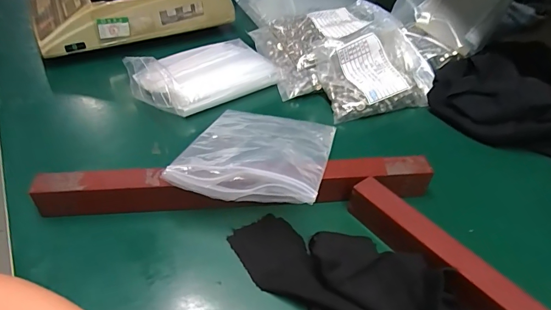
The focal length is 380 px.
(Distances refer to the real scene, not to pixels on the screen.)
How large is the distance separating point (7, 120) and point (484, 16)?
0.702 m

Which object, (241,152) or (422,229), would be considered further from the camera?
(241,152)

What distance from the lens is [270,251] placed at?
36.3 centimetres

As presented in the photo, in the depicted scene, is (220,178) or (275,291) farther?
(220,178)

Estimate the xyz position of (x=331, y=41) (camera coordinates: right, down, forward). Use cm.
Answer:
(7.7, -15.8, 53.8)

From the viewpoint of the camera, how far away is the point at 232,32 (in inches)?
30.01

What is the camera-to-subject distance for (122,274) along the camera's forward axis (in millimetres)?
340

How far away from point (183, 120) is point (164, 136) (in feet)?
0.134

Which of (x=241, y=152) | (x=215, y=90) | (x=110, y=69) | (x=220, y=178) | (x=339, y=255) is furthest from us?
(x=110, y=69)

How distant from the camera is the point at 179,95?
51.0 cm

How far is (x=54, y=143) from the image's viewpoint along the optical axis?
0.487 metres

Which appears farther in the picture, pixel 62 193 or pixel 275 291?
pixel 62 193

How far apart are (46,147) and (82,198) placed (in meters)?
0.164

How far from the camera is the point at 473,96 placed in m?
0.497

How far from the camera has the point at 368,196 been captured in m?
0.372

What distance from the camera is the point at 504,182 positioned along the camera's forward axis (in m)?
0.514

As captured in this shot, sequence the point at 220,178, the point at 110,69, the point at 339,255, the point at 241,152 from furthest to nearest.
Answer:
the point at 110,69, the point at 241,152, the point at 220,178, the point at 339,255

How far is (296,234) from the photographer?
382mm

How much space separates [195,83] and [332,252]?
0.309m

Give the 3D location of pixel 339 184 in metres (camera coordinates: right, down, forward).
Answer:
(0.065, 0.030, 0.389)

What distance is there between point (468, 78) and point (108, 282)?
1.601 feet

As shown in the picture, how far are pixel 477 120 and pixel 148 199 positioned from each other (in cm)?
40.2

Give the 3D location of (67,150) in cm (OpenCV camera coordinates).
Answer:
(-26.8, -0.6, 47.7)
